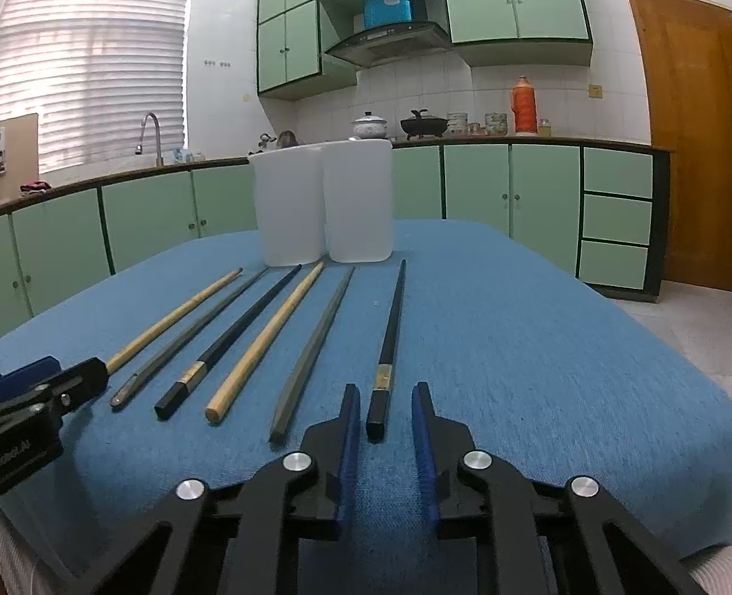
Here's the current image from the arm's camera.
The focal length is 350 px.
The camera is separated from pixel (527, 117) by 148 centimetres.
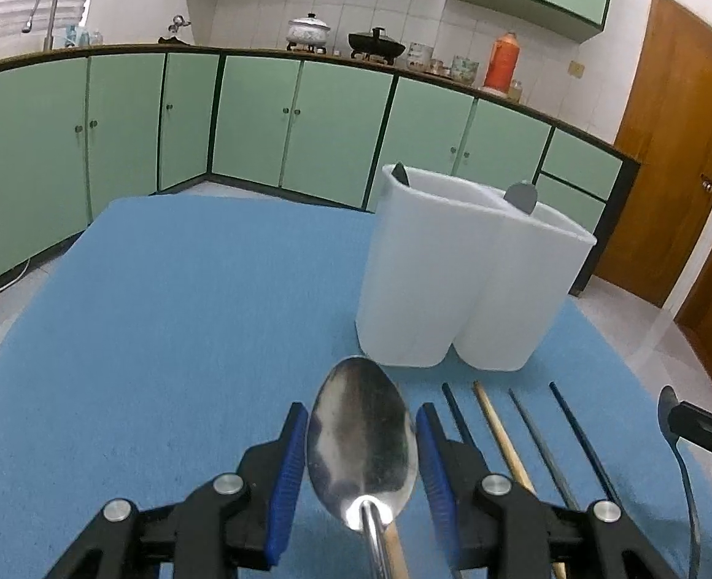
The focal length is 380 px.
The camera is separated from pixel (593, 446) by 22 centimetres.
